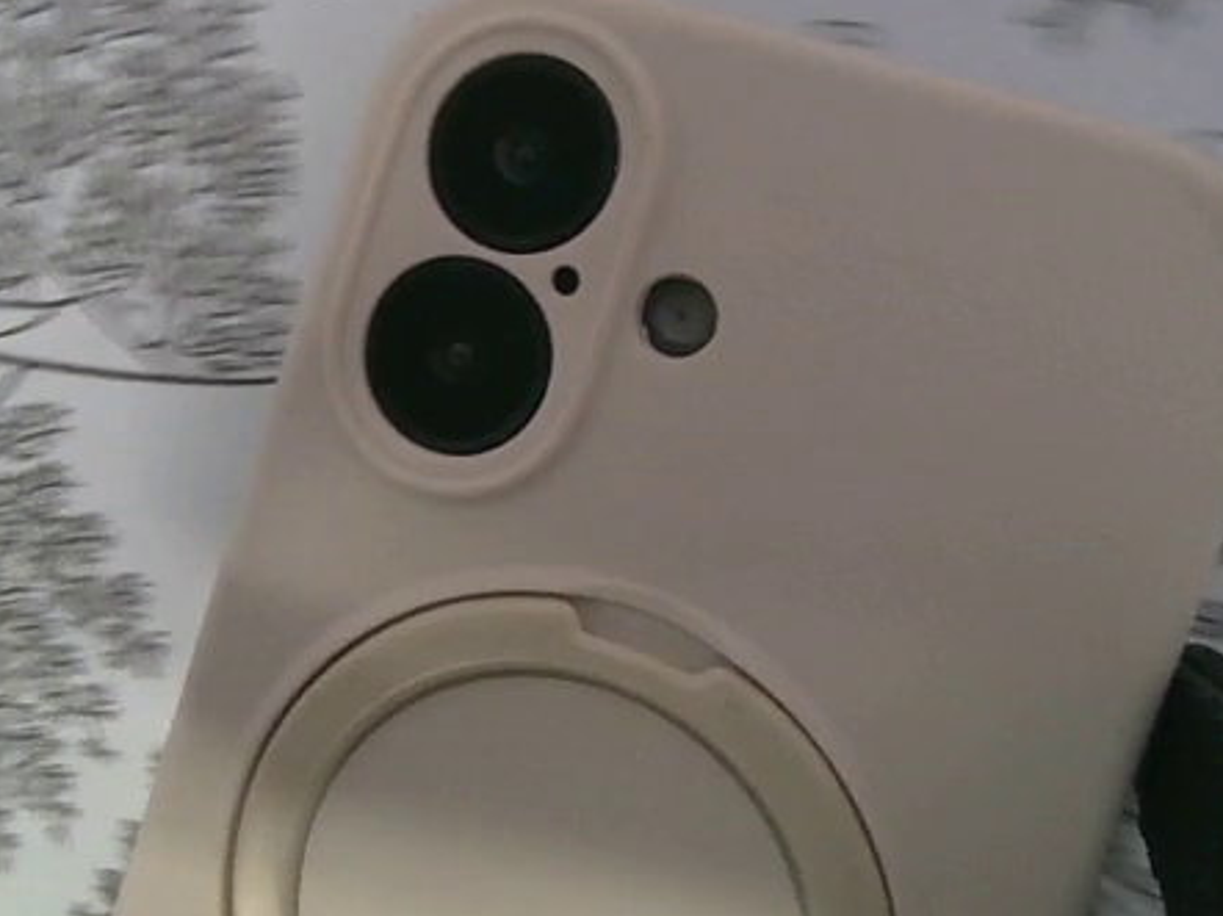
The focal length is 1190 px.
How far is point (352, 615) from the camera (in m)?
0.101
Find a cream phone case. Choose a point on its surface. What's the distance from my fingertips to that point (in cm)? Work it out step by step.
Where the fingertips would meet: at (554, 732), depth ≈ 9.5 cm
Cream phone case: at (676, 684), depth ≈ 9.5 cm
Ahead = object depth - fingertip depth = 9.5 - 9.5 = 0.0 cm
Right of the fingertips ≈ 1.0 cm
Down from the fingertips ≈ -0.4 cm
Distance = √(ahead² + right² + down²) = √(0.0² + 1.0² + (-0.4)²) = 1.1 cm
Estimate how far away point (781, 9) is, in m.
0.106
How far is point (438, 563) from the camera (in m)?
0.100
